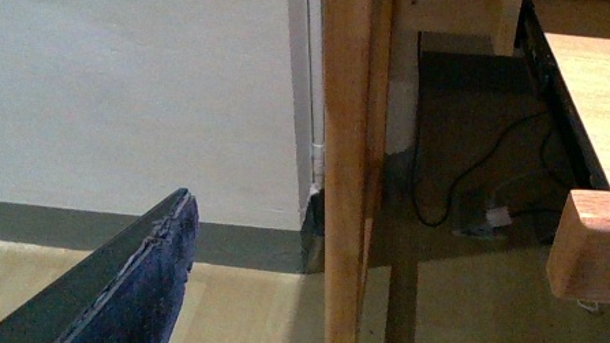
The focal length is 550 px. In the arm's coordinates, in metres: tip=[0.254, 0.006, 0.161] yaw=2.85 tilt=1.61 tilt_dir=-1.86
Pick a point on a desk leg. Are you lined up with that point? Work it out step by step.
Desk leg: pixel (347, 174)
Where the gripper would land if it went straight down: below the picture
Offset right in the picture: about -0.015 m
Offset up in the picture: about 0.325 m
Picture right, in the arm's axes = (cos(yaw), sin(yaw)) = (cos(2.85), sin(2.85)) = (-0.958, 0.287)
Picture up, in the arm's axes = (-sin(yaw), cos(yaw)) = (-0.287, -0.958)
Move = offset right * picture right + offset up * picture up = -0.015 * (-0.958, 0.287) + 0.325 * (-0.287, -0.958) = (-0.079, -0.316) m
New position = tip + move = (0.254, 0.006) + (-0.079, -0.316) = (0.175, -0.310) m
Length of the move = sqrt((-0.079)^2 + (-0.316)^2) = 0.326 m
Lined up (within 0.02 m)? 0.326 >= 0.02, so no
